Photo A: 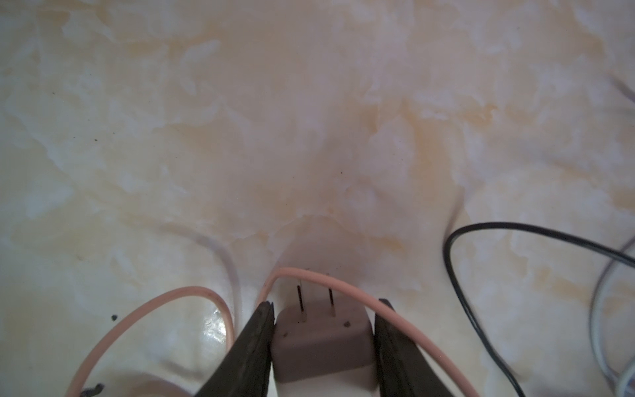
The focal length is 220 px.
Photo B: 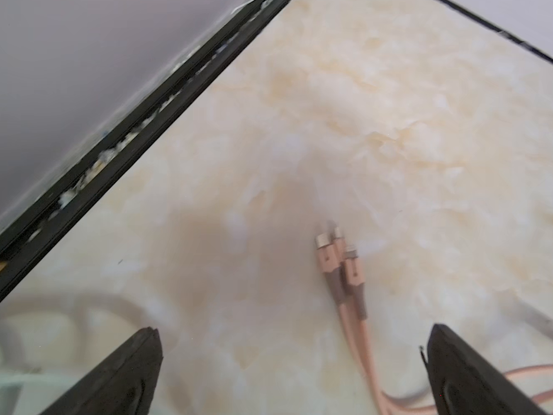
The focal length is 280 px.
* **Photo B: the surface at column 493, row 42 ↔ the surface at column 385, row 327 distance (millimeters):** 308
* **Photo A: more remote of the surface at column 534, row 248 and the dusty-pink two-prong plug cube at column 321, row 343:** surface at column 534, row 248
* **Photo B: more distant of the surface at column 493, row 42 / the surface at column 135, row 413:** surface at column 493, row 42
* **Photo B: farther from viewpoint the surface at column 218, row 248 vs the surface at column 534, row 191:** surface at column 534, row 191
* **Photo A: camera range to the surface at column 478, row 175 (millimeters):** 110
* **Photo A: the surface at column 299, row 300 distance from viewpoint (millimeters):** 100
